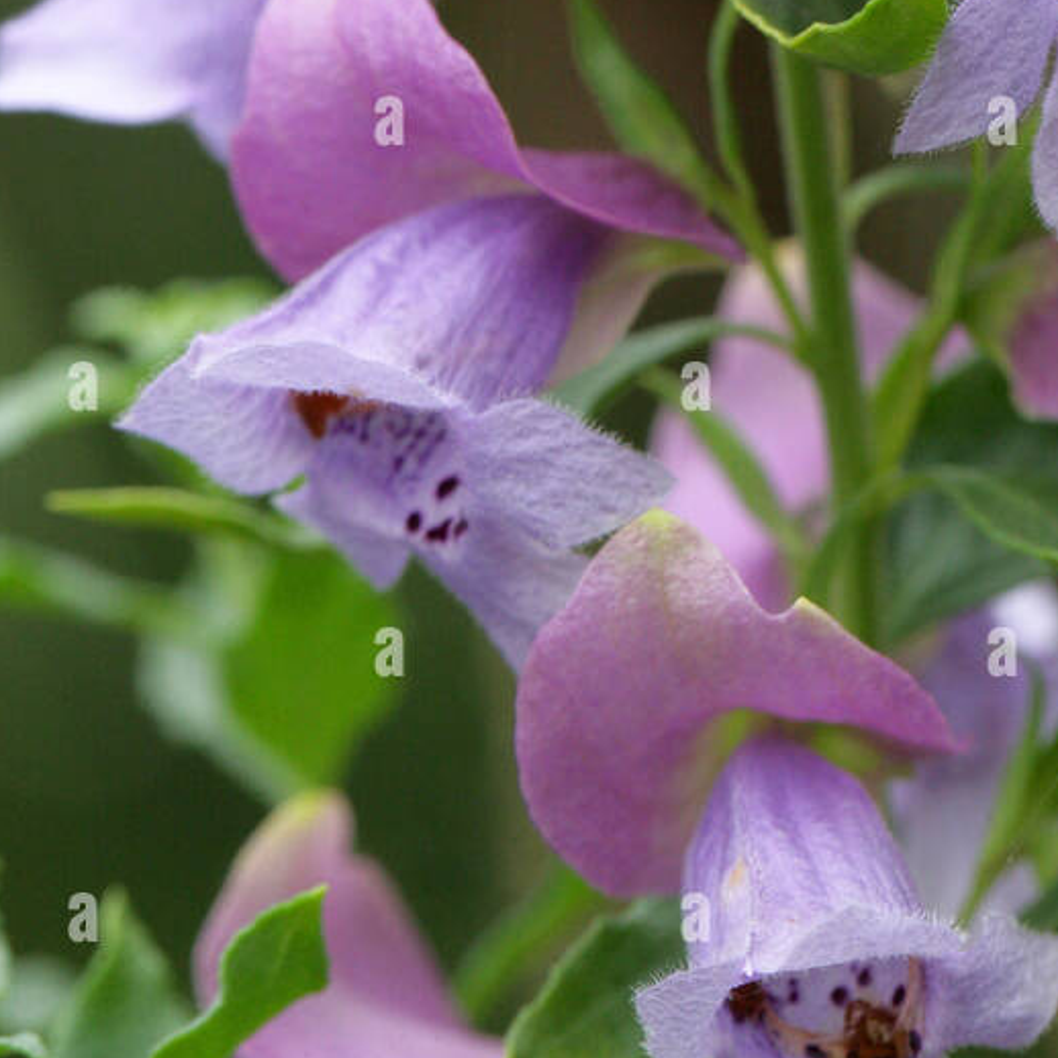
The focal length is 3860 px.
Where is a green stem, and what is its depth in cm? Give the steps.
Position in the image: (828, 323)
Opposite edges: (795, 56), (869, 642)
Apparent size = √((869 − 795)² + (642 − 56)²) = 591 px
Physical size ≈ 2.5 cm
Depth = focal length × physical size / apparent size = 3860 × 2.5 / 591 = 16.3 cm
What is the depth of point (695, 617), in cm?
14.2
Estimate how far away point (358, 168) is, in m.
0.151
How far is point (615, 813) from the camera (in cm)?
14.8
